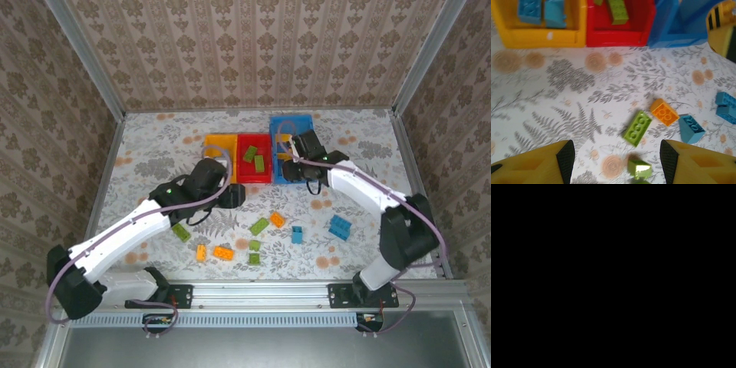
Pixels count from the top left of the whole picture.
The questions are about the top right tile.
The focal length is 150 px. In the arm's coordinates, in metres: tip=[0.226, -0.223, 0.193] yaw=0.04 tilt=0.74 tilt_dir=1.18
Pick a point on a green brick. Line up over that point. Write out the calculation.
Green brick: at (637, 128)
Spot straight below the gripper: (580, 132)
Offset right in the picture ≈ 0.106 m
Offset up in the picture ≈ 0.005 m
Picture right, in the arm's axes = (cos(yaw), sin(yaw)) = (cos(0.04), sin(0.04)) = (0.999, 0.040)
Picture up, in the arm's axes = (-sin(yaw), cos(yaw)) = (-0.040, 0.999)
Move = offset right × picture right + offset up × picture up = 0.106 × (0.999, 0.040) + 0.005 × (-0.040, 0.999) = (0.106, 0.009) m
Target = tip + move = (0.226, -0.223) + (0.106, 0.009) = (0.332, -0.214) m
Distance to move = √(0.106² + 0.009²) = 0.106 m
Already lined up (within 0.02 m)? 0.106 ≥ 0.02, so no
